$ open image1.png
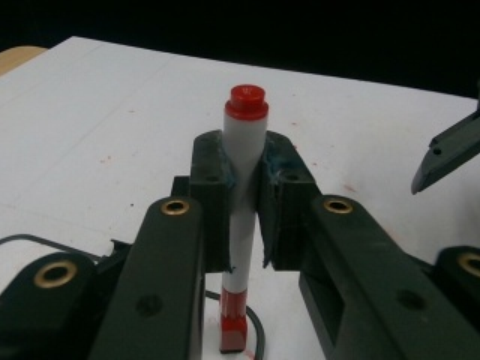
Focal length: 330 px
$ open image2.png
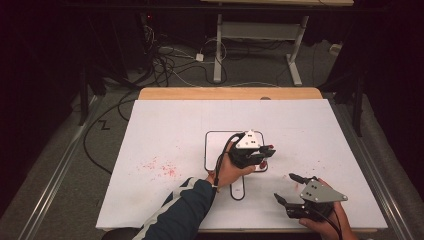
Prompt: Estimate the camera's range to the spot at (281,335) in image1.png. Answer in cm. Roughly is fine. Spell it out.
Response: Sixteen centimetres.

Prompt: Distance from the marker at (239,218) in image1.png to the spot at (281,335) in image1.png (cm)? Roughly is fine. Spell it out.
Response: Nine centimetres.

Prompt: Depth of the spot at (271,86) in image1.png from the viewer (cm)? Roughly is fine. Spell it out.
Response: Thirty-six centimetres.

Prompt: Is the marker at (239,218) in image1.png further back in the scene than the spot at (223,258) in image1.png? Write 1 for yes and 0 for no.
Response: 1

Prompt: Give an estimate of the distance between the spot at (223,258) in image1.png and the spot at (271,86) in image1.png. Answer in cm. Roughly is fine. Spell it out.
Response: Thirty centimetres.

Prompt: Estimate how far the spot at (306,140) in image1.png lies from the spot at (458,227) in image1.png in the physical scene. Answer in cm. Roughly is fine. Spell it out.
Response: Thirteen centimetres.

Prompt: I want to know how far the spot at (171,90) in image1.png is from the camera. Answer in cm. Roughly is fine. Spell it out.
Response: Thirty-four centimetres.

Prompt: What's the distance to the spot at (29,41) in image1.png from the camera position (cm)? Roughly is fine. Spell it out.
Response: Ninety centimetres.

